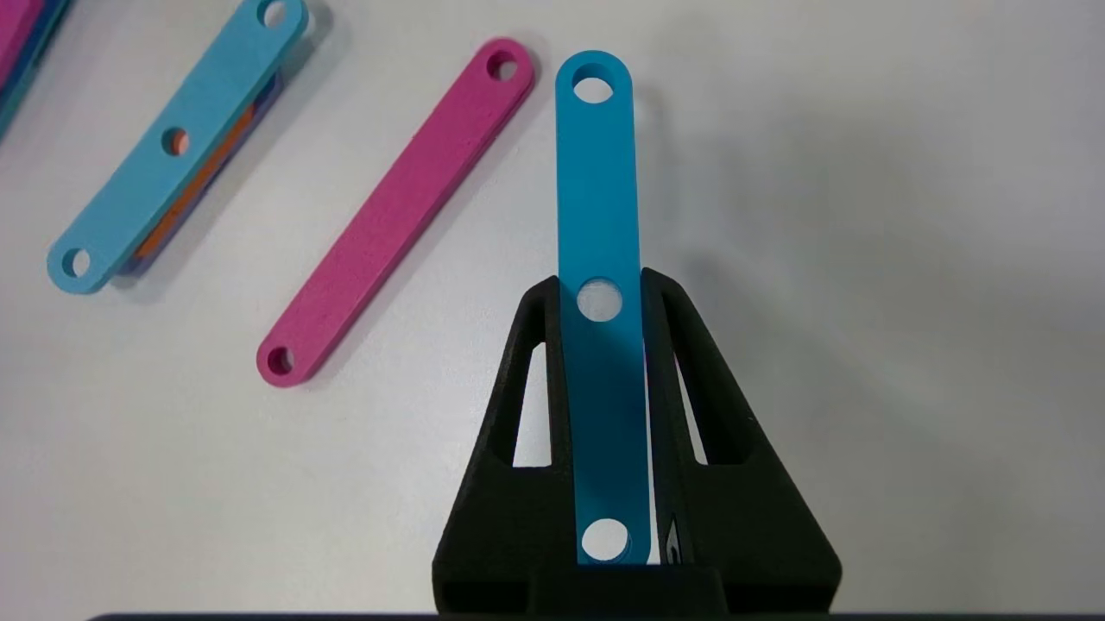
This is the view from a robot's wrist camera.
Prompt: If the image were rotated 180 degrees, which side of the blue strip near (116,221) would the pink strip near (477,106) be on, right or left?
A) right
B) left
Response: B

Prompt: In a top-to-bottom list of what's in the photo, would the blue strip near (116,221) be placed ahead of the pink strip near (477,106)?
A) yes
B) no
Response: B

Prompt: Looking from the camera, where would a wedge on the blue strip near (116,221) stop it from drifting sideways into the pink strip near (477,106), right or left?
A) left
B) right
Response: B

